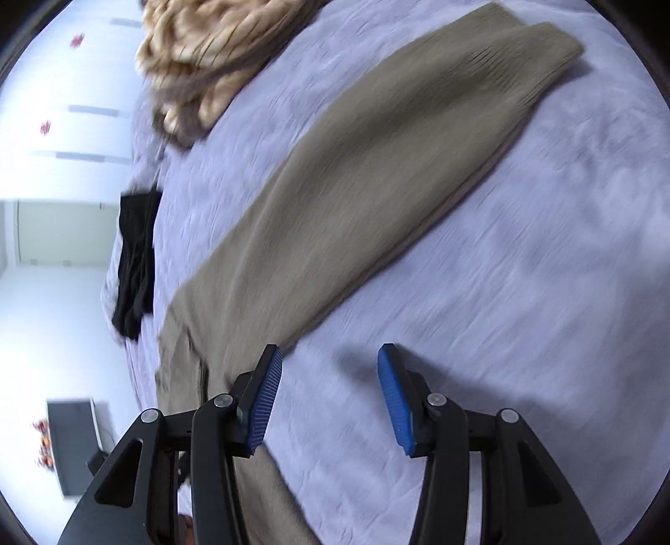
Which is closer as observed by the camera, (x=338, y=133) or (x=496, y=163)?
(x=496, y=163)

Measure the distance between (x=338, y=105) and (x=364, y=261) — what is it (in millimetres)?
101

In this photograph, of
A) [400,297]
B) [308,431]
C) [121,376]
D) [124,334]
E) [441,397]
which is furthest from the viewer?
[121,376]

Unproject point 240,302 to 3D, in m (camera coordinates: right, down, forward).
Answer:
(-0.074, 0.014, 0.208)

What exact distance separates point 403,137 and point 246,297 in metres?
0.162

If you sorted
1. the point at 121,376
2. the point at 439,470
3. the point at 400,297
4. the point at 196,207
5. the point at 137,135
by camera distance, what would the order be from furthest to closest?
1. the point at 121,376
2. the point at 137,135
3. the point at 196,207
4. the point at 400,297
5. the point at 439,470

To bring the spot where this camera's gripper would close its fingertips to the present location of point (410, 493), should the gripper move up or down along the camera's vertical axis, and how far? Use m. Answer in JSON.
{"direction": "down", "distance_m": 0.078}

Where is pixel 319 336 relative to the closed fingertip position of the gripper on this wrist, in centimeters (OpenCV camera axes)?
(-0.7, -0.7, 2.4)

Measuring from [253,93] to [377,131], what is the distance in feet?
0.703

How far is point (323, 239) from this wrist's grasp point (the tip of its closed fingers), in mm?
66

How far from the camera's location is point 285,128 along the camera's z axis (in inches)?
7.28

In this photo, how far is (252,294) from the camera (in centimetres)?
19.4

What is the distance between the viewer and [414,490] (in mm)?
102

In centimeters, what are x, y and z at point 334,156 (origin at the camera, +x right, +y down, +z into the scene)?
(0.3, -7.6, 14.0)

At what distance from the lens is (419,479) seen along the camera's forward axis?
10.2 cm

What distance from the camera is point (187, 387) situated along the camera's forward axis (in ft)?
1.047

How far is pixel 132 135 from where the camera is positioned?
54.1cm

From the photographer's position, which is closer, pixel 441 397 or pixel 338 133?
pixel 441 397

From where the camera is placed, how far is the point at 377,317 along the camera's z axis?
0.423 feet

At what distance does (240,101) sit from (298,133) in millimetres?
169

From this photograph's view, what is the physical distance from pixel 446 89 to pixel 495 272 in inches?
3.75

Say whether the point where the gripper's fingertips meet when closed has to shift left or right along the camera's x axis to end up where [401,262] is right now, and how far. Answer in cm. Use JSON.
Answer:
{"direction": "right", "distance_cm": 3.4}

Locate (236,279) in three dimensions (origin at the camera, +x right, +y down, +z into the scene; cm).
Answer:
(-8.0, -0.5, 21.2)

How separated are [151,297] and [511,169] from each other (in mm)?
665

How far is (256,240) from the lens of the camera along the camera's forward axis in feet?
0.612

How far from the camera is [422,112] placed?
0.348 feet

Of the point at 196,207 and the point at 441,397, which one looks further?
the point at 196,207
